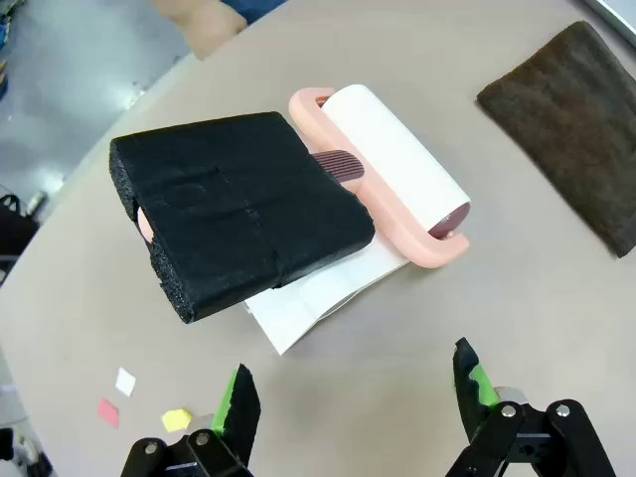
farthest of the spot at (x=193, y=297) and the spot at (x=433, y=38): The spot at (x=433, y=38)
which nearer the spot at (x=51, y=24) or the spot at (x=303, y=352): The spot at (x=303, y=352)
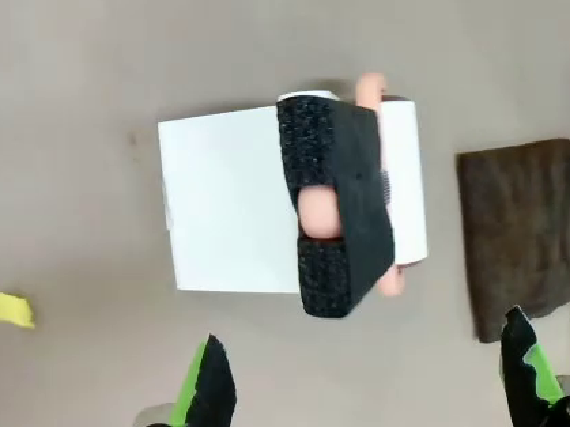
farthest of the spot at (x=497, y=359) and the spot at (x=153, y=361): The spot at (x=497, y=359)
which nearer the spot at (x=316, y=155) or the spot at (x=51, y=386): The spot at (x=316, y=155)
